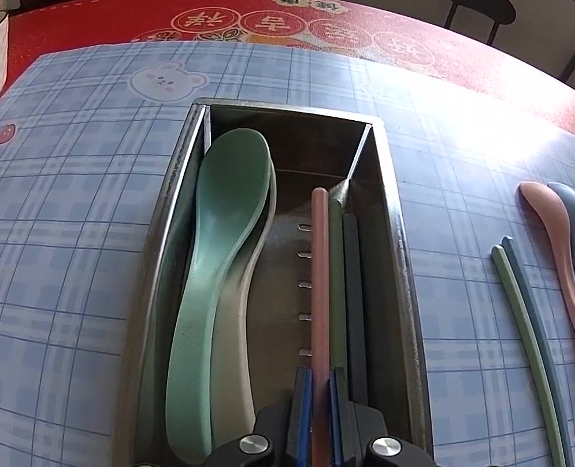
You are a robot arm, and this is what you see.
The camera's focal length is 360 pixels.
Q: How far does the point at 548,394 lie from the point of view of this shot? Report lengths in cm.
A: 13.2cm
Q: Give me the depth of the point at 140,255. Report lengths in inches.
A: 6.2in
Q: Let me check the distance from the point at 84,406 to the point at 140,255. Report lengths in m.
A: 0.073m
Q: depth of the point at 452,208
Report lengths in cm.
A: 20.2cm
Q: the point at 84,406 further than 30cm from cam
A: no
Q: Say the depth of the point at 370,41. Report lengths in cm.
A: 33.8cm
